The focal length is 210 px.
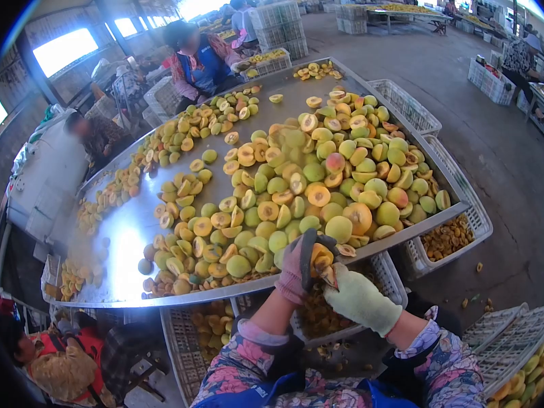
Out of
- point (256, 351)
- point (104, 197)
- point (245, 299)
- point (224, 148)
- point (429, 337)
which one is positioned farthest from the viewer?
point (104, 197)

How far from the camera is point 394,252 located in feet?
2.43

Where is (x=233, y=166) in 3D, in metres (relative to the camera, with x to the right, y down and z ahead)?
(-0.136, -0.130, 0.712)

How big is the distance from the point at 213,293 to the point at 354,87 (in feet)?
3.31

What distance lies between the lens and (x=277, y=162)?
63.5cm

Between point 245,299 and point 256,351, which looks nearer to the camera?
point 256,351

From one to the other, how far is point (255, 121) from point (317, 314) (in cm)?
83.9

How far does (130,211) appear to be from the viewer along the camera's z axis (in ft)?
2.88

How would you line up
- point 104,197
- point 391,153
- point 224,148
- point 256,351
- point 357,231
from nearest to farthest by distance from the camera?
point 256,351 < point 357,231 < point 391,153 < point 224,148 < point 104,197

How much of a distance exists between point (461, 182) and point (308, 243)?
77.1 cm

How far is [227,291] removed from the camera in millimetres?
462

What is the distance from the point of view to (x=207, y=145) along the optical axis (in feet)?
2.89

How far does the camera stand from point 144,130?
242.8cm

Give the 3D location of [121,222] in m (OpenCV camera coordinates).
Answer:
(-0.772, 0.097, 0.862)

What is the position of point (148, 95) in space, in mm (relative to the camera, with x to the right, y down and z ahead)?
(-1269, -1086, 1623)

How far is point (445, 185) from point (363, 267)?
0.43m

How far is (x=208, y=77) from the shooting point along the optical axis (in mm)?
1165

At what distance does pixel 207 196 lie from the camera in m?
0.74

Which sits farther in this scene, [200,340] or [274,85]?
[274,85]

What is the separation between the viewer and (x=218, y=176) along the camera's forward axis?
779 mm

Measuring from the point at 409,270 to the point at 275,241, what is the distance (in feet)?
2.02

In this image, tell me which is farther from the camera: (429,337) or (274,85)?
(274,85)

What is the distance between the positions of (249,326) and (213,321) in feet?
1.86
